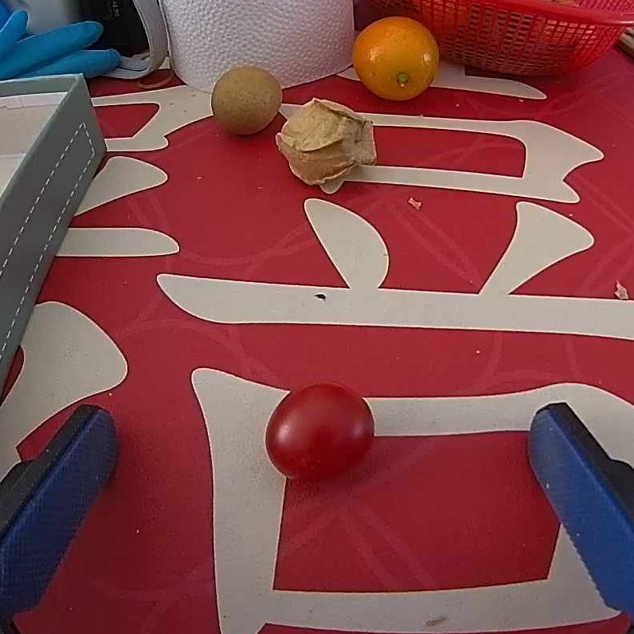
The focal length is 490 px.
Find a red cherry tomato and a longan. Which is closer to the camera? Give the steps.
Red cherry tomato: pixel (318, 430), depth ≈ 9.5 cm
Longan: pixel (245, 101), depth ≈ 16.1 cm
Depths: 9.5 < 16.1
Closer to the camera: red cherry tomato
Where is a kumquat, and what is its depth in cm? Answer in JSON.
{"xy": [396, 57], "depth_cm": 16.7}
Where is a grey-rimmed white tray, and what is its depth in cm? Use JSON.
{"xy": [15, 285], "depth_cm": 12.1}
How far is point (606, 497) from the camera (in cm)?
6.9
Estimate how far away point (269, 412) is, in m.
0.116
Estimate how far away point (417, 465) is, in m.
0.107
